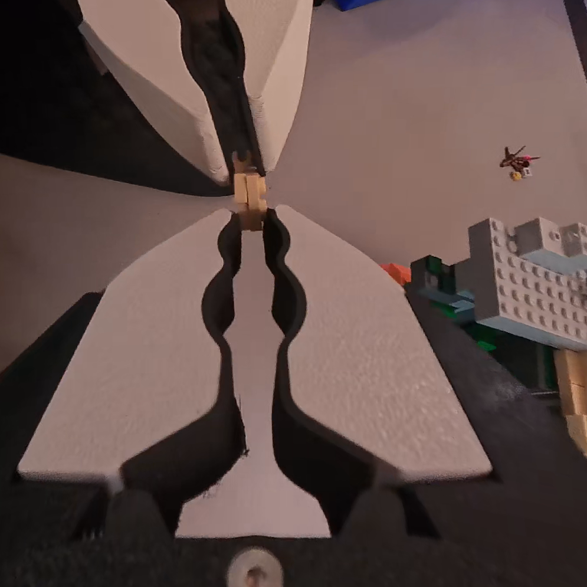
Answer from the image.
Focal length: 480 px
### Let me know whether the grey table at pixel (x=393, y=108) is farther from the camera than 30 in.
no

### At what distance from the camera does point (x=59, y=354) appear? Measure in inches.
approximately 3.1 in

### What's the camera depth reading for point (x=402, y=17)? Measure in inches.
approximately 16.0 in

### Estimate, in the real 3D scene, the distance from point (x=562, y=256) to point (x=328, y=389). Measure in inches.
approximately 7.4 in

